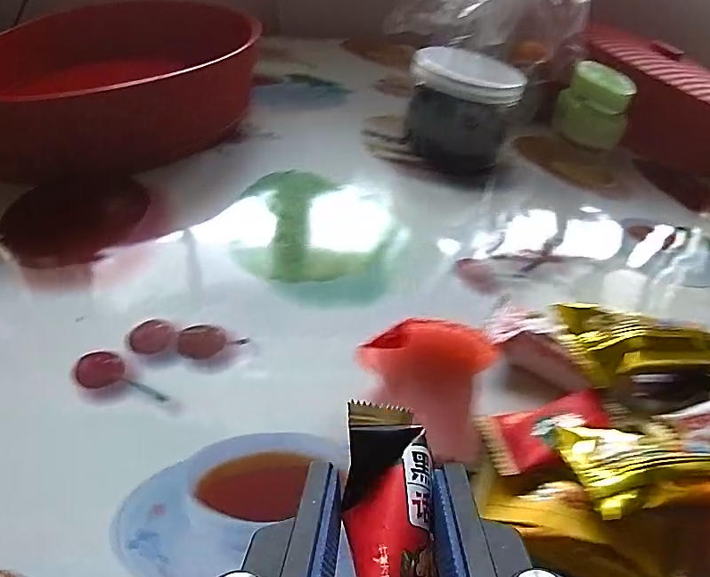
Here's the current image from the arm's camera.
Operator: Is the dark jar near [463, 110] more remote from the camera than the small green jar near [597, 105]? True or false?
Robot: false
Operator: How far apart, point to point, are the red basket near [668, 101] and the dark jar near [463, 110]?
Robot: 0.21 metres
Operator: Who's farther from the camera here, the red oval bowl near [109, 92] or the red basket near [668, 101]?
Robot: the red basket
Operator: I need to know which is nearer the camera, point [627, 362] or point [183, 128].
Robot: point [627, 362]
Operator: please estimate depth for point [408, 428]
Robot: 0.12 metres
